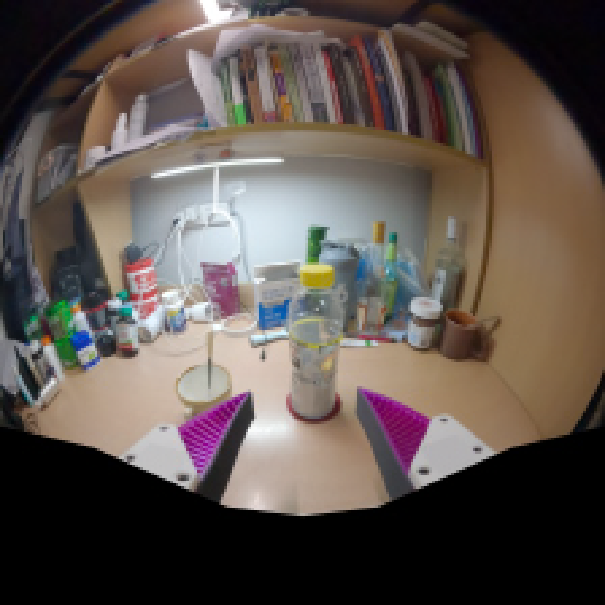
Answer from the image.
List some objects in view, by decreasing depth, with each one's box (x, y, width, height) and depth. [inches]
1. blue and white box: [254, 262, 46, 68]; 22.9 in
2. green glass bottle: [381, 232, 16, 89]; 22.8 in
3. brown mug: [440, 308, 60, 54]; 17.3 in
4. clear bottle with yellow cap: [289, 265, 57, 156]; 10.6 in

